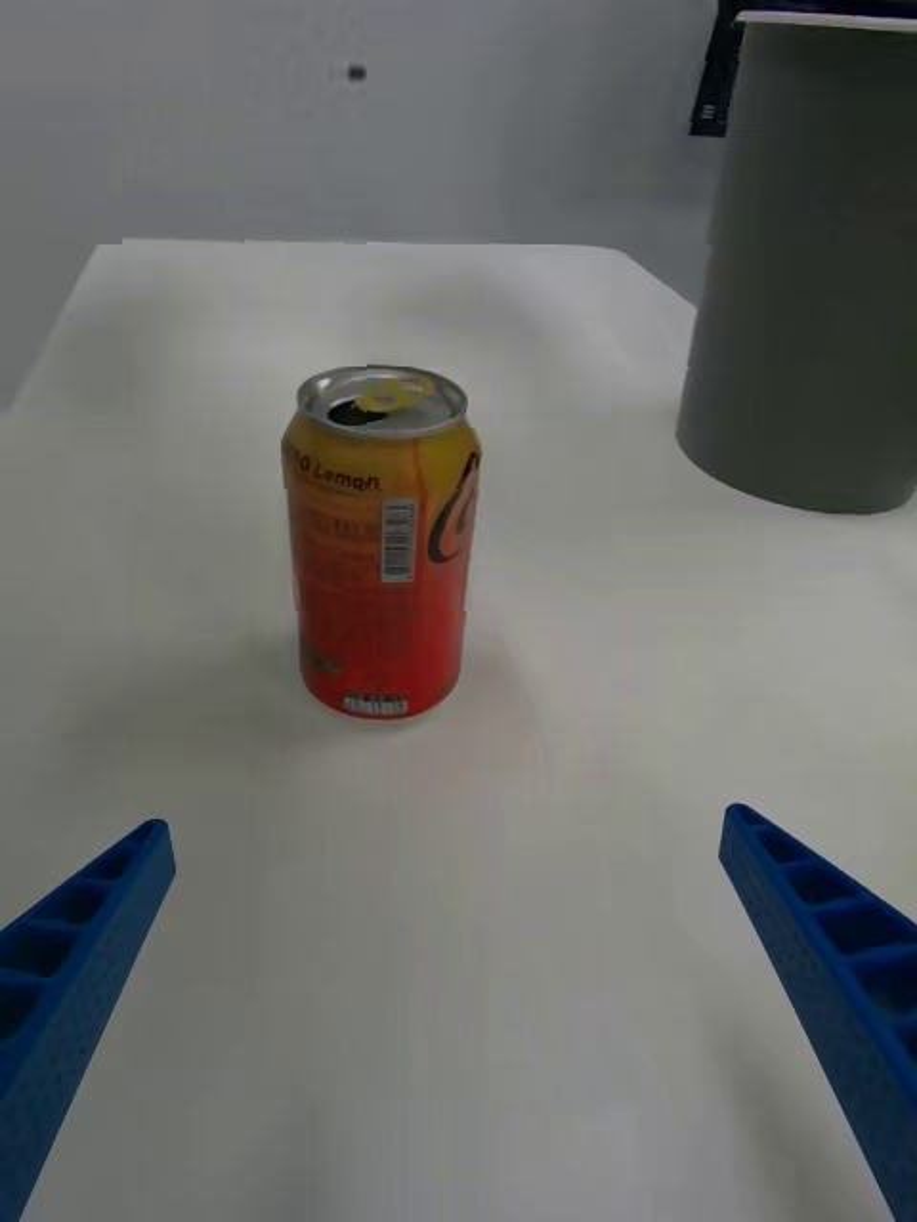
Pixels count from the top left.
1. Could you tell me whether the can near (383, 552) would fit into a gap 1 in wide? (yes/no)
No
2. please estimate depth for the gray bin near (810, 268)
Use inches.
Seen from the camera, the gray bin near (810, 268) lies at a depth of 15.0 in.
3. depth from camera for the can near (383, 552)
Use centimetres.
The range from the camera to the can near (383, 552) is 24.1 cm.
